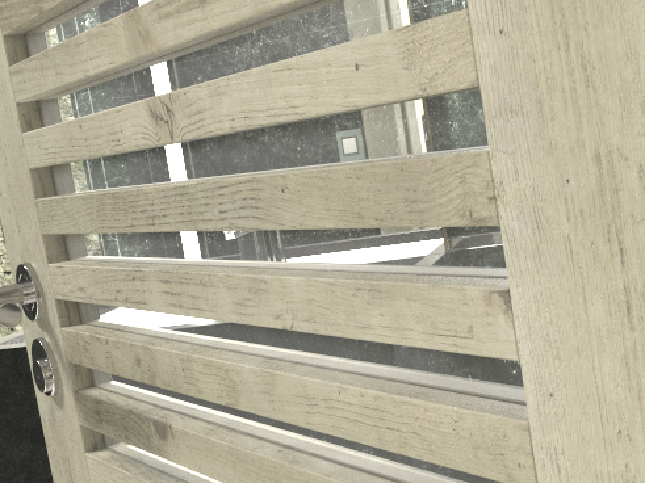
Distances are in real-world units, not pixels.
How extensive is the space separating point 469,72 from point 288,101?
0.57ft

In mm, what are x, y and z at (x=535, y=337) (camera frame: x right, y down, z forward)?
(99, 45, 527)

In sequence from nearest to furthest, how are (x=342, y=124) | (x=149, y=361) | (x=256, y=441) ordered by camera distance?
(x=342, y=124)
(x=256, y=441)
(x=149, y=361)

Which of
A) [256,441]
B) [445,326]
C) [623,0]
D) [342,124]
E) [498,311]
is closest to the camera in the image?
[623,0]

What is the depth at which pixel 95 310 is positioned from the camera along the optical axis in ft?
3.70

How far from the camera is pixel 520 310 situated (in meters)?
0.53

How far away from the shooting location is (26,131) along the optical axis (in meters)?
1.15

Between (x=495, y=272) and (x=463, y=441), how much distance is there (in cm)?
9

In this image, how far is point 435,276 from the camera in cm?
62

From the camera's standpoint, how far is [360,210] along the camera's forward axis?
64cm

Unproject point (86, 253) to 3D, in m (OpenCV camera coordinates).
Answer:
(-0.23, 0.01, 1.12)

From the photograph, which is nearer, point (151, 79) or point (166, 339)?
point (151, 79)

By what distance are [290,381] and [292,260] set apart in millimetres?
80

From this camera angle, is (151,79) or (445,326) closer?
(445,326)

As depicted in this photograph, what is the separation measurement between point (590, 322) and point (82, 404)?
76 centimetres

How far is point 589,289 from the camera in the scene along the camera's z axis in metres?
0.49

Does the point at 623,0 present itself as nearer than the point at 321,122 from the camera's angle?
Yes

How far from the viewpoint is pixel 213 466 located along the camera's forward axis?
2.93ft

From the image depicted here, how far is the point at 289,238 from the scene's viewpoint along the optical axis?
758 mm

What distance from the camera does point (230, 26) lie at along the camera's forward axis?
741 millimetres

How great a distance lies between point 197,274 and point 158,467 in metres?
0.29

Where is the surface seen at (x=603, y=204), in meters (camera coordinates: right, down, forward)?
(0.12, -0.02, 0.47)

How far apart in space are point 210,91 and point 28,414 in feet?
4.70
